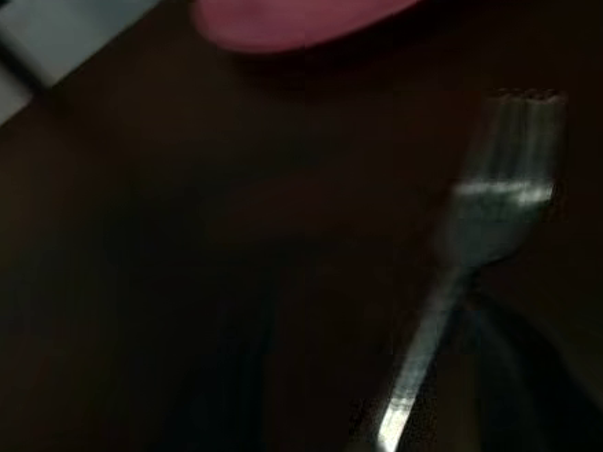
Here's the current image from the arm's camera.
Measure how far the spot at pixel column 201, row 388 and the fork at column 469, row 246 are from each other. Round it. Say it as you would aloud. ten centimetres
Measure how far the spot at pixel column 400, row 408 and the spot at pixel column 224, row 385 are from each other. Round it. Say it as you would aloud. six centimetres
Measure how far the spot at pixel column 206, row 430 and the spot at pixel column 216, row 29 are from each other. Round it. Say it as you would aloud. twenty-six centimetres
